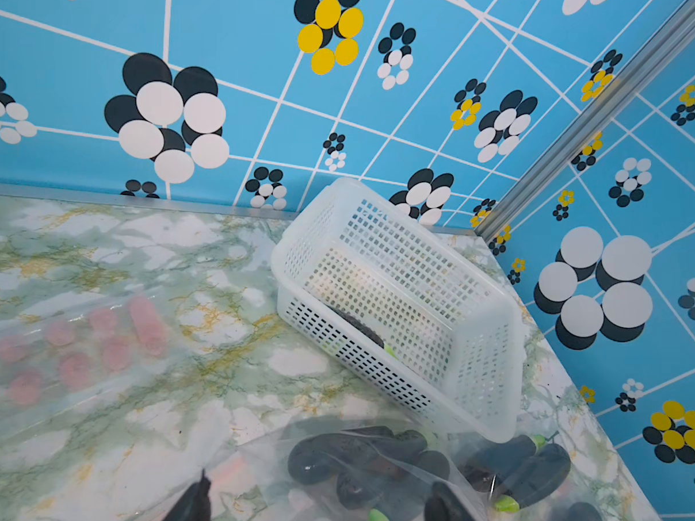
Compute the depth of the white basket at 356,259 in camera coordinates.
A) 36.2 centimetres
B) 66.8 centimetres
B

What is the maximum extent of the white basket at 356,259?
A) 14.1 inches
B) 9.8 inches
A

